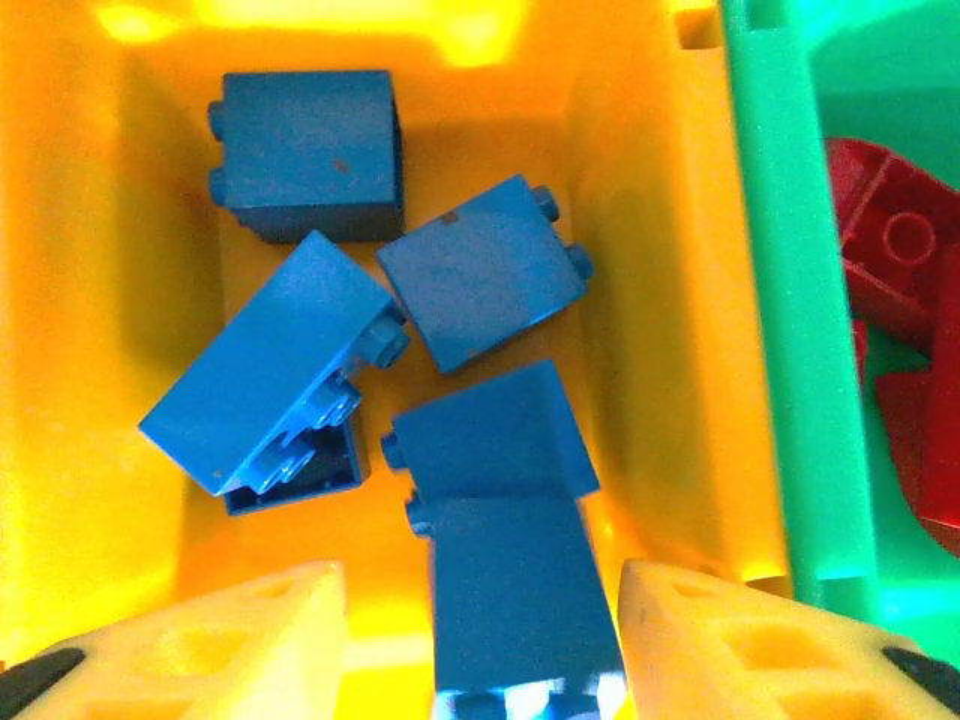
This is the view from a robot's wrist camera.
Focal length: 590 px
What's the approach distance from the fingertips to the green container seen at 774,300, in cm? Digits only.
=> 1.4
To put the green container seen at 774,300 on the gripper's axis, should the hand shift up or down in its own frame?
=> up
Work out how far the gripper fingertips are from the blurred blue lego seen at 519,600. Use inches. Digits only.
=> 0.3
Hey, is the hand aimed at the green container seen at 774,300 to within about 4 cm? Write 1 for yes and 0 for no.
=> 0
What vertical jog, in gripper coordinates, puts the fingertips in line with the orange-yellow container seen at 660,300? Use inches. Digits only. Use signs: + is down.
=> -1.5
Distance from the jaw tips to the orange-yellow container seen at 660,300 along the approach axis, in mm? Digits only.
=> 29
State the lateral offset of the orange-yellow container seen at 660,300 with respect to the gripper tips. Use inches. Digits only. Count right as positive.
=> 1.2
